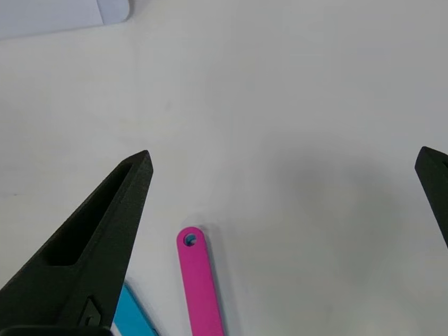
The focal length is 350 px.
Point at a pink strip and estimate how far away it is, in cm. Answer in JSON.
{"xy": [195, 259], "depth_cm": 24.0}
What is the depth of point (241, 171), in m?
0.28
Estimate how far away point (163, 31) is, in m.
0.33
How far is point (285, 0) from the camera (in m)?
0.34
